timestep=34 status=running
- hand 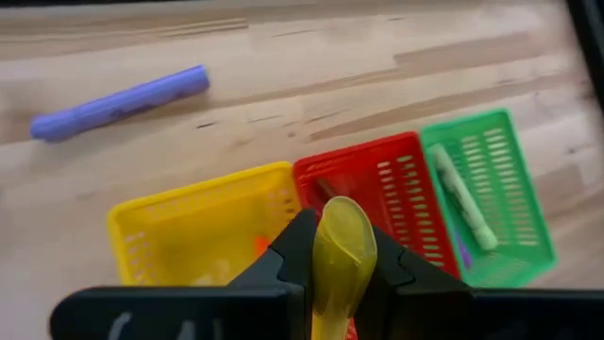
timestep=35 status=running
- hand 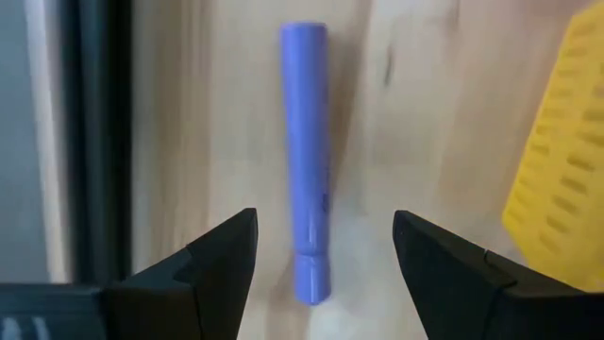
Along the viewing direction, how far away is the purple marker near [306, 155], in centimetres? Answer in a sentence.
The purple marker near [306, 155] is at a depth of 12 centimeters.

